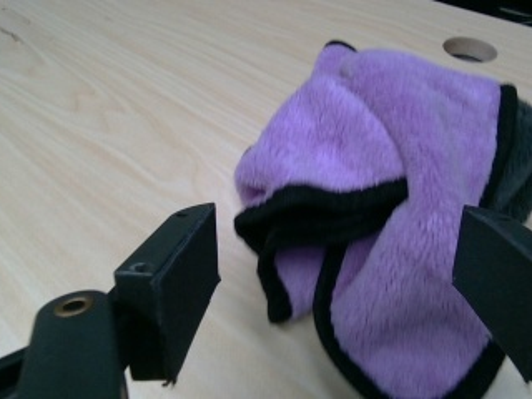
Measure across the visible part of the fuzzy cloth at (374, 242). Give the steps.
Real span: about 14.4 cm
Opposite edges: (342, 372), (420, 60)
Span in the image = sqrt((420 - 342)^2 + (372 - 60)^2) = 322 px
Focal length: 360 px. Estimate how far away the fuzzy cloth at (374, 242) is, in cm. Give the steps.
Depth = focal length * real span / span in the image = 360 * 14.4 / 322 = 16.1 cm
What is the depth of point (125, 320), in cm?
6.6
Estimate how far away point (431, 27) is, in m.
0.367
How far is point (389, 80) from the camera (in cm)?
15.8
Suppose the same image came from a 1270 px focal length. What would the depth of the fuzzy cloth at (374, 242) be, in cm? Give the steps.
Depth = focal length * real span / span in the image = 1270 * 14.4 / 322 = 56.8 cm
